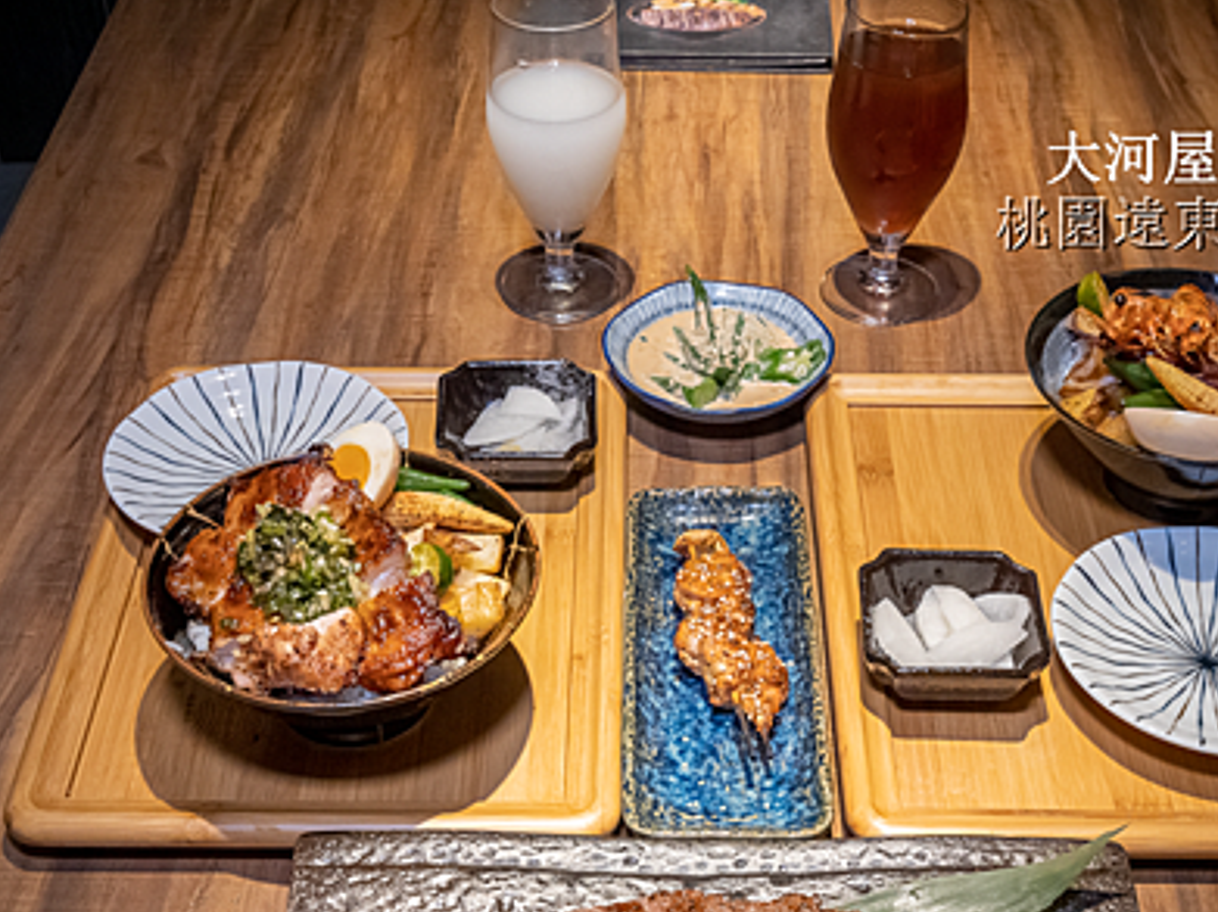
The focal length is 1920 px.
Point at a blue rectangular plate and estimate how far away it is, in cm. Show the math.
Position in the image: (674, 698)
Edges: (714, 490), (727, 832)
Apparent span = √((727 − 714)² + (832 − 490)²) = 342 px
Real span ≈ 15.3 cm
Distance from the camera = focal length × real span ÷ apparent span = 1920 × 15.3 ÷ 342 = 85.9 cm
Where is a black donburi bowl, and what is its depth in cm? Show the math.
Position in the image: (347, 705)
Edges: (154, 633), (534, 602)
Apparent span = √((534 − 154)² + (633 − 602)²) = 381 px
Real span ≈ 15.9 cm
Distance from the camera = focal length × real span ÷ apparent span = 1920 × 15.9 ÷ 381 = 80.1 cm
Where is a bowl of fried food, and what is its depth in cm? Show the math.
Position in the image: (341, 589)
Edges: (147, 611), (537, 564)
Apparent span = √((537 − 147)² + (611 − 564)²) = 393 px
Real span ≈ 16.3 cm
Distance from the camera = focal length × real span ÷ apparent span = 1920 × 16.3 ÷ 393 = 79.6 cm
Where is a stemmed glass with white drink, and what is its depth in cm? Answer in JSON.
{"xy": [559, 138], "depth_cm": 102.3}
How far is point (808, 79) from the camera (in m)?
1.29
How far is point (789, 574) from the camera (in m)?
0.93
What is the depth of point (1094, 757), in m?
0.84
